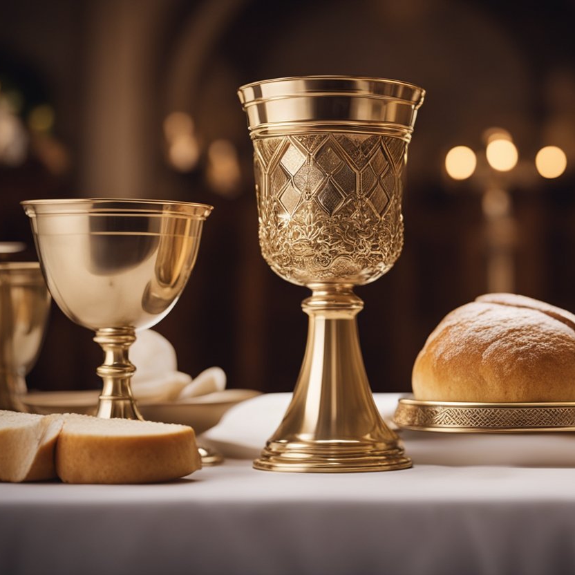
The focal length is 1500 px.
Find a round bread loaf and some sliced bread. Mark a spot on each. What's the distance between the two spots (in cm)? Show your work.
Round bread loaf: at (515, 356), depth ≈ 95.8 cm
Sliced bread: at (124, 450), depth ≈ 88.0 cm
Difference across the image ≈ 24.2 cm
Depth difference = 95.8 - 88.0 = 7.8 cm
Straight-line distance = √(difference across the image² + depth difference²) = √(24.2² + 7.8²) = 25.4 cm
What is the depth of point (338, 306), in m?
0.975
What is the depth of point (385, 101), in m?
0.957
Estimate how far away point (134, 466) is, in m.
0.881
